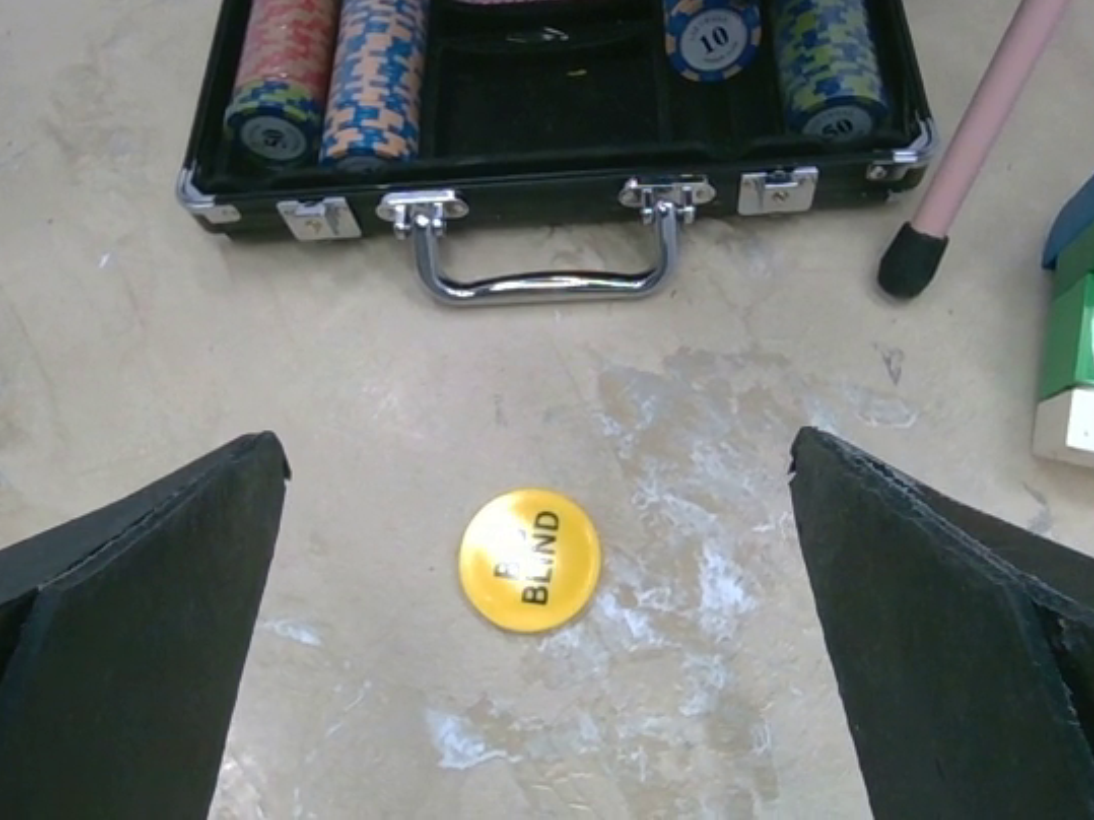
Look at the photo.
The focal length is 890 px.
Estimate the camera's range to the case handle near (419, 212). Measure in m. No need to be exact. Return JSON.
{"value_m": 0.34}
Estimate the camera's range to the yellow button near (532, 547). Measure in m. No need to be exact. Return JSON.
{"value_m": 0.31}
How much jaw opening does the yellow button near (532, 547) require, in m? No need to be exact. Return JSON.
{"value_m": 0.05}
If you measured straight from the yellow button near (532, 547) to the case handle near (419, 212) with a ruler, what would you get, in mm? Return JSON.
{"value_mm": 134}
